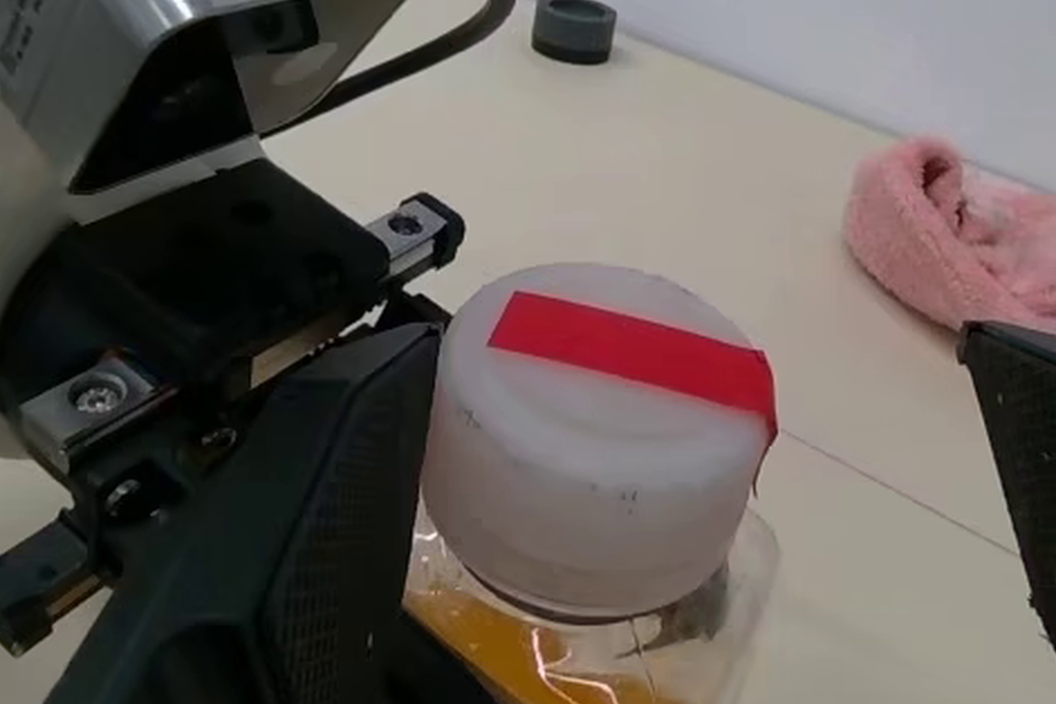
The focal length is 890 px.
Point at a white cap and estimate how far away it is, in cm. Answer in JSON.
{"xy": [597, 427], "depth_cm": 9.6}
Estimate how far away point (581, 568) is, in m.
0.099
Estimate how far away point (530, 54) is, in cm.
63.1
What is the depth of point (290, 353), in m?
0.132
